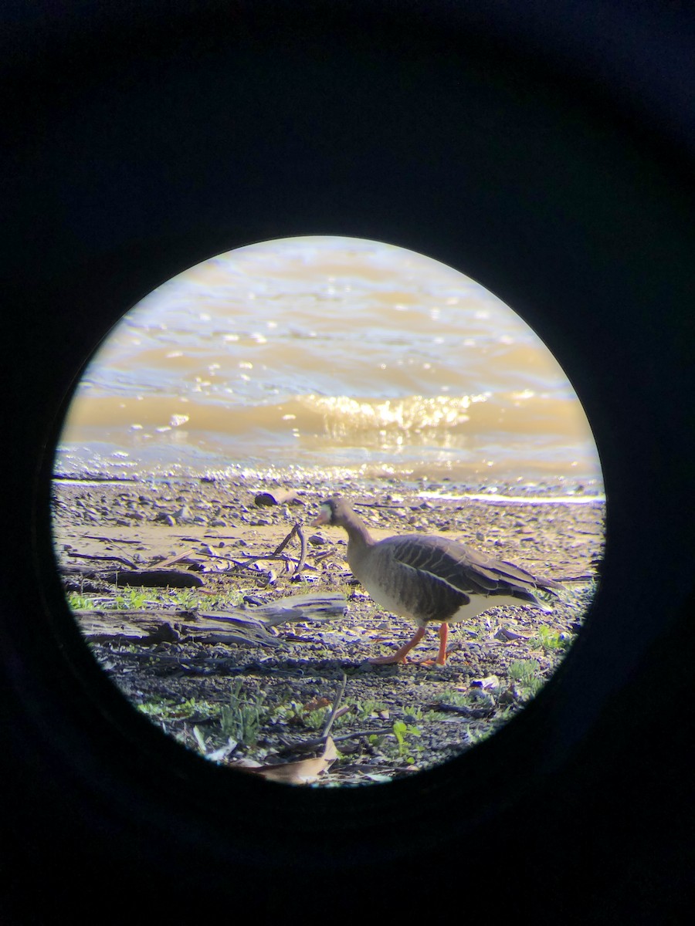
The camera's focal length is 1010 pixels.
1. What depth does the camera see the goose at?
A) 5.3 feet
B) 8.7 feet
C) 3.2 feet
B
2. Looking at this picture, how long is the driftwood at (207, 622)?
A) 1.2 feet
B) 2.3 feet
B
